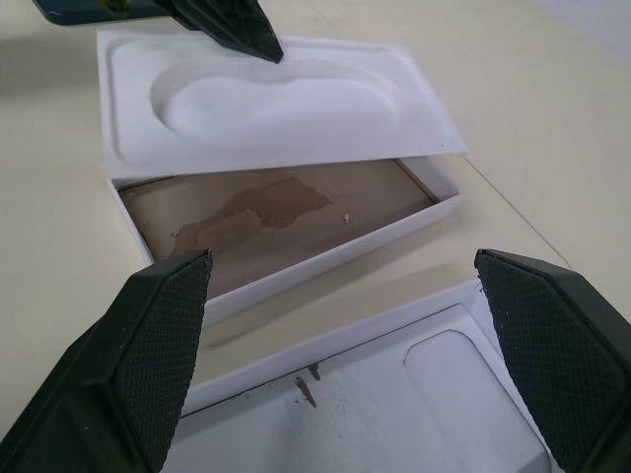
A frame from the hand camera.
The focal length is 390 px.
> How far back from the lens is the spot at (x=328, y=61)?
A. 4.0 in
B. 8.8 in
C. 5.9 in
B
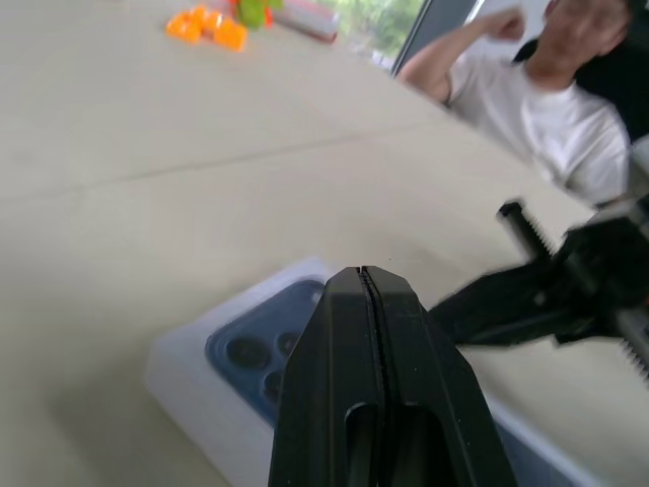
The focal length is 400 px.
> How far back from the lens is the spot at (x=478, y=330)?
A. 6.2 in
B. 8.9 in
A
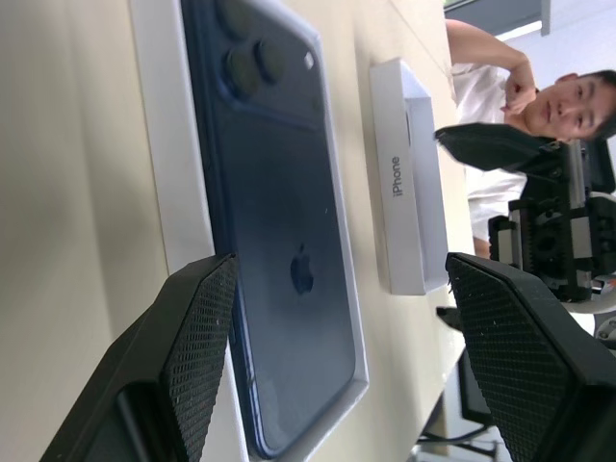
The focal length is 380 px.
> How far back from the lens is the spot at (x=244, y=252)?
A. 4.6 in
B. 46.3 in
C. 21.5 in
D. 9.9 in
A
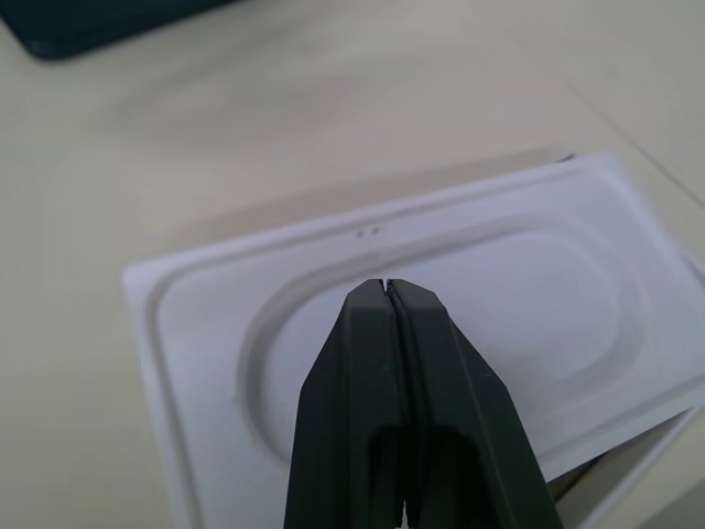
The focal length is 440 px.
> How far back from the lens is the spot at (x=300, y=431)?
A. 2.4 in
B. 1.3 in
A
